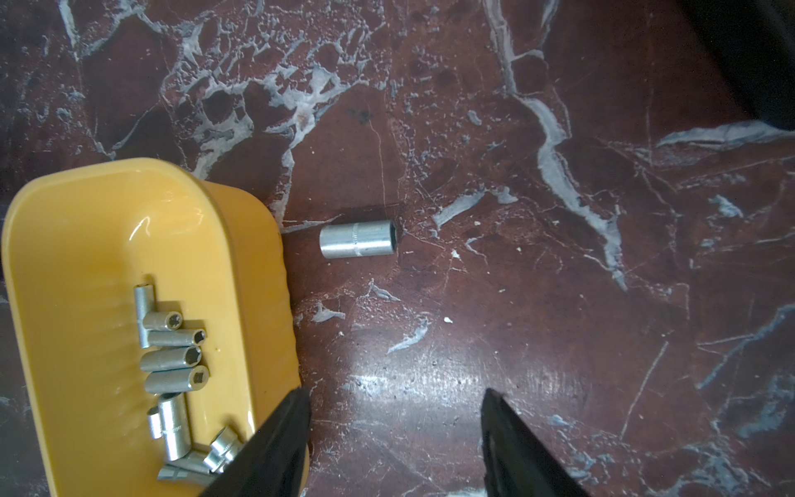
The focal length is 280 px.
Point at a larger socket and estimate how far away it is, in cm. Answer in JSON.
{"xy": [359, 238], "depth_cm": 16.9}
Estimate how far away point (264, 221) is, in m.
0.180
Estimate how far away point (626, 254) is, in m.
0.156
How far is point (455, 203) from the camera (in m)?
0.173
